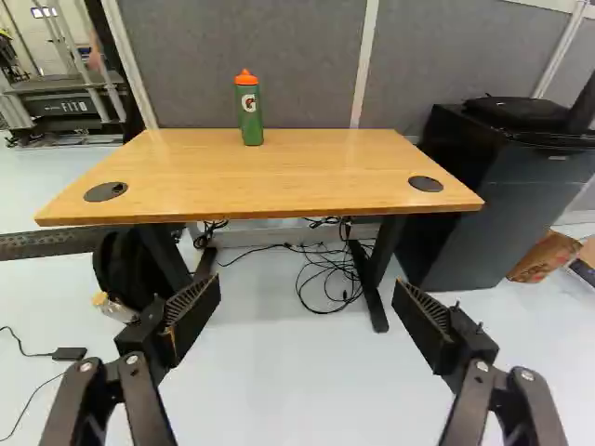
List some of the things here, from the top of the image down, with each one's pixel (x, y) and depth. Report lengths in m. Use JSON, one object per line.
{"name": "green water bottle", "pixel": [247, 97], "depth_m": 0.680}
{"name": "black bag", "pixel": [515, 113], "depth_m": 0.658}
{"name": "black mini fridge", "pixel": [525, 179], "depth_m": 0.710}
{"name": "cardboard box", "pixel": [555, 249], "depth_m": 1.010}
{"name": "black cable", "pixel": [330, 262], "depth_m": 1.252}
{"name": "black bag", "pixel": [125, 268], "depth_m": 0.830}
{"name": "black power adapter", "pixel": [61, 354], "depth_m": 0.860}

